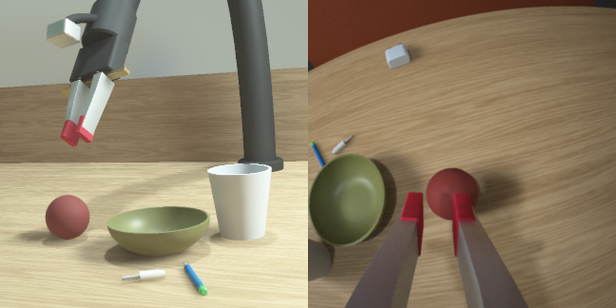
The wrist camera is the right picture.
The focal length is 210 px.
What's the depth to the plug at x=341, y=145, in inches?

about 11.5 inches

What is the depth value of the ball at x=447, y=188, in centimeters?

about 20.1 centimeters

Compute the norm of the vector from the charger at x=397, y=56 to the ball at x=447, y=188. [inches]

about 10.4 inches

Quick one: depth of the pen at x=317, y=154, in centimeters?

about 29.2 centimeters

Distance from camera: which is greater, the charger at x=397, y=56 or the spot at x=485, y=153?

the charger at x=397, y=56

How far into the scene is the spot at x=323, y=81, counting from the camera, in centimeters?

about 37.7 centimeters

